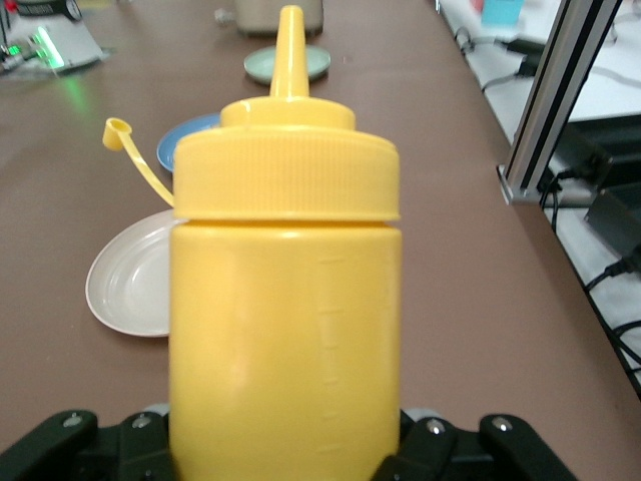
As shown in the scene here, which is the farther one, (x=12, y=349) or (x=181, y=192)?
(x=12, y=349)

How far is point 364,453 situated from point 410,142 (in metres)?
0.628

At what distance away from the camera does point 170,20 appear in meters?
1.254

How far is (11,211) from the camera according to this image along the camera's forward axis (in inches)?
22.29

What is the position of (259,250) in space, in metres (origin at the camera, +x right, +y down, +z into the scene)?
(-0.013, 0.002, 0.078)

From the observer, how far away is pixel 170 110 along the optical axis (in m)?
0.782

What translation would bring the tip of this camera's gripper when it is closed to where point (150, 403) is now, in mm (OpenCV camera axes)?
(-148, 89, 191)

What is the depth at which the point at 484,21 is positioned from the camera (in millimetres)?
1118

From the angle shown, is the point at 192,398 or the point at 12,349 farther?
the point at 12,349

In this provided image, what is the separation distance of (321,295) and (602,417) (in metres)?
0.379

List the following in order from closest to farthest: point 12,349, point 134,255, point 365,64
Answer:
1. point 12,349
2. point 134,255
3. point 365,64

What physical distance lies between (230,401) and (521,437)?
0.073 m

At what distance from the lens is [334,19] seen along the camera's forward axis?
119.3cm

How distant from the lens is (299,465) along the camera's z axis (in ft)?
0.262

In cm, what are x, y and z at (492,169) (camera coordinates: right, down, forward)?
(26.2, -11.2, 59.8)

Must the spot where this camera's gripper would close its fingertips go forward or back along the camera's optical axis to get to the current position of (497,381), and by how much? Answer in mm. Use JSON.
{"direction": "forward", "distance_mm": 196}

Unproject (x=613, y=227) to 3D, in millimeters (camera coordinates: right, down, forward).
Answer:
(353, -17, 467)

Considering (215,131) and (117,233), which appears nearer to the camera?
(215,131)

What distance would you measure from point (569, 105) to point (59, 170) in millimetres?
757

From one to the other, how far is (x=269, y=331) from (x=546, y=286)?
446 millimetres

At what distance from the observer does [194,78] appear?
897 mm

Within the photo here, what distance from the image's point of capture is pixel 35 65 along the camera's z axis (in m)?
0.938

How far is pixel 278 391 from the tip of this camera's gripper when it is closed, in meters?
0.090

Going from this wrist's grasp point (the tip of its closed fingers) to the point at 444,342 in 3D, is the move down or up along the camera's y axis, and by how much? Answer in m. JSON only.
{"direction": "down", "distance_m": 0.041}

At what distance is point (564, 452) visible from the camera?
315 millimetres

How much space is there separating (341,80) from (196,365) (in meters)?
0.869

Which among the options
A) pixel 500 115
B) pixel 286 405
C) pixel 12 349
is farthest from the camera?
pixel 500 115
